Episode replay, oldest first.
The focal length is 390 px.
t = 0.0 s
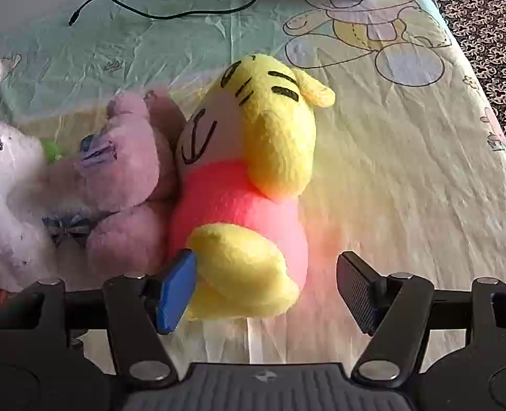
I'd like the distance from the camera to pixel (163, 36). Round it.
Looks like 43 cm.
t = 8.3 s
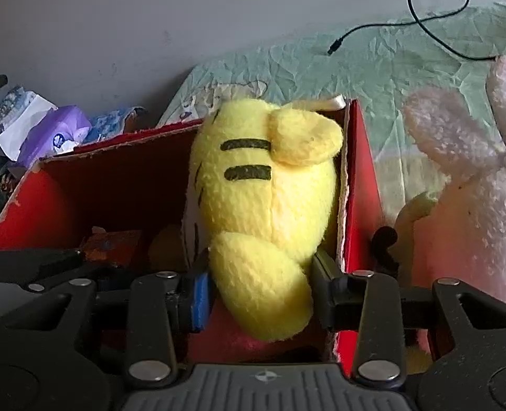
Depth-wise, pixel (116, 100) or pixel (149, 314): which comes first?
It looks like pixel (149, 314) is nearer.
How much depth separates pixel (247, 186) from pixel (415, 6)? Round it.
35 cm farther.
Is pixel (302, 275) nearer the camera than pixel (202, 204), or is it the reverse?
pixel (302, 275)
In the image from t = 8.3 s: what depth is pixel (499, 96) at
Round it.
About 14 cm from the camera.
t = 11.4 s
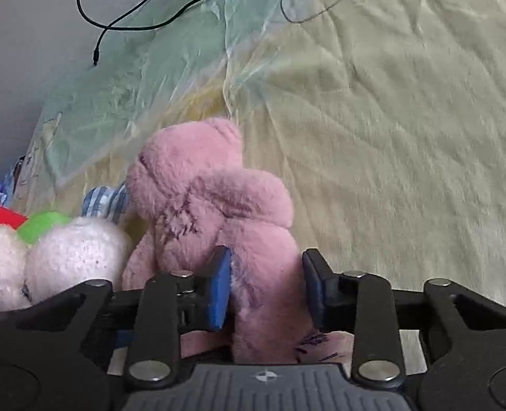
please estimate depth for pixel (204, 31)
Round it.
Its depth is about 33 cm.
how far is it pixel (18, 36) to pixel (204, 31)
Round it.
Somewhere around 47 cm.
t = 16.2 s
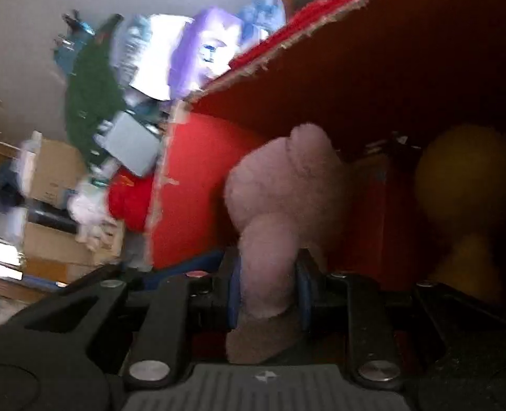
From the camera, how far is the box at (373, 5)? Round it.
It's about 11 cm away.
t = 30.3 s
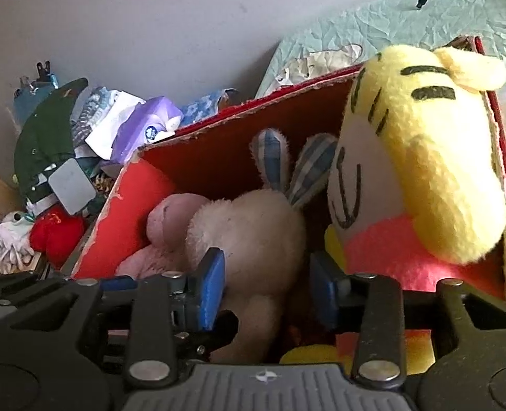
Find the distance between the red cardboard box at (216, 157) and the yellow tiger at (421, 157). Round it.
Roughly 22 cm.
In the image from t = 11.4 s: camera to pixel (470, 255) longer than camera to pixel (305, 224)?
no
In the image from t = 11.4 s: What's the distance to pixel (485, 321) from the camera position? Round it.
Close to 7 cm.
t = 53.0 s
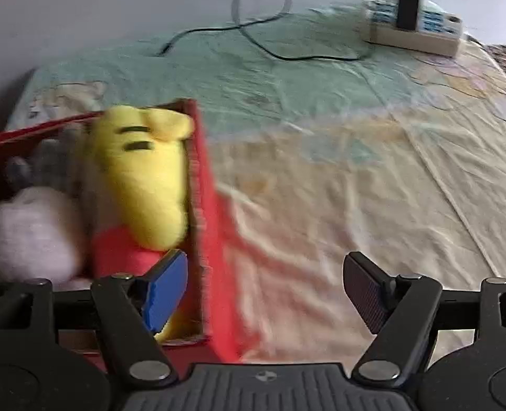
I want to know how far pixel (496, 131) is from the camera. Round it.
Depth: 41 cm.
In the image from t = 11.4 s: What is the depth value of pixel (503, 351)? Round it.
6 cm, roughly.
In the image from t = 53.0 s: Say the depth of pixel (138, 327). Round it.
Approximately 7 cm.
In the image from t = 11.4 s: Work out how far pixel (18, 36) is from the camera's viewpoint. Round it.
Roughly 57 cm.
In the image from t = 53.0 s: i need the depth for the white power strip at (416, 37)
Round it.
About 50 cm.
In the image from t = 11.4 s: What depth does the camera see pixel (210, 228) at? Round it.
About 16 cm from the camera.
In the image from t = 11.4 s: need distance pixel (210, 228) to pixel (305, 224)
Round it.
Roughly 5 cm in a straight line.
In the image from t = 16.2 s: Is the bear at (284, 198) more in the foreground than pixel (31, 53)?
yes
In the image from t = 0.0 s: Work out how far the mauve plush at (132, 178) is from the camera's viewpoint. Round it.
That's 18 cm.
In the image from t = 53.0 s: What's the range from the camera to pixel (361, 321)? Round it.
Depth: 30 cm.
